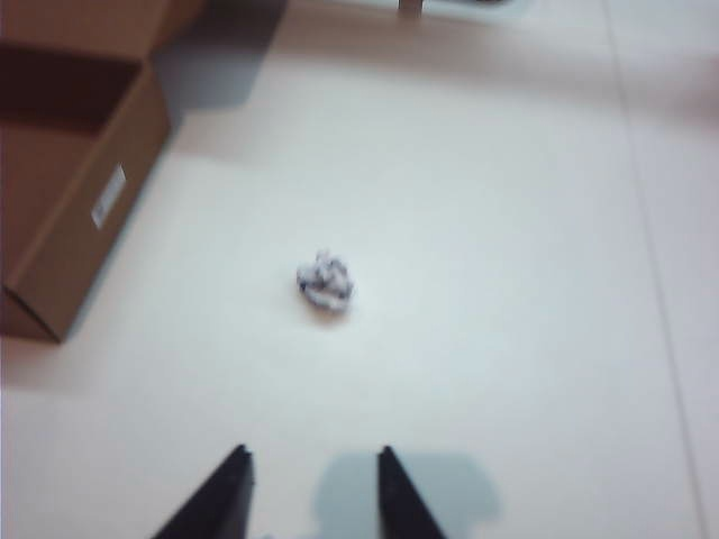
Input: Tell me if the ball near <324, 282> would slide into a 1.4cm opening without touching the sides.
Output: No
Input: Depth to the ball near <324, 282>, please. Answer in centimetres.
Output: About 30.5cm
